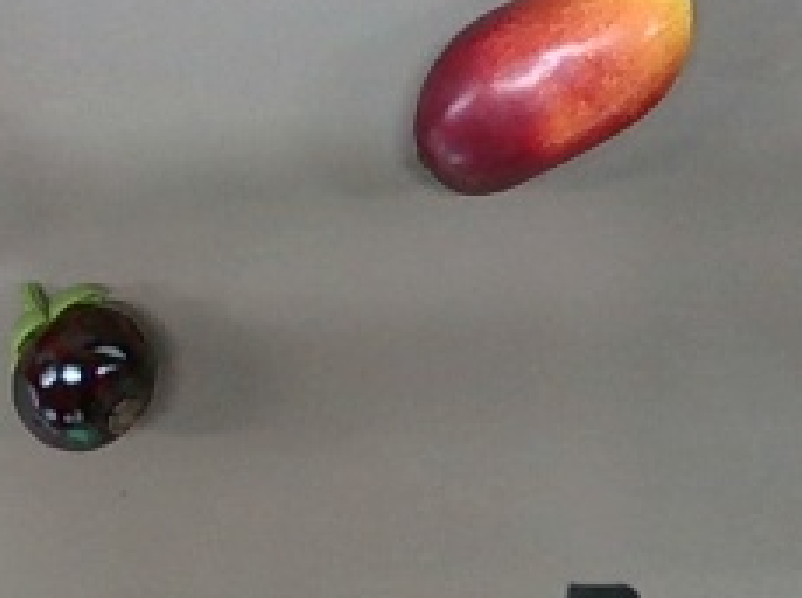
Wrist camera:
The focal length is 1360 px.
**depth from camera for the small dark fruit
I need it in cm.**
Approx. 54.1 cm

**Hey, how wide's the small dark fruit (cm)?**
Approx. 5.6 cm

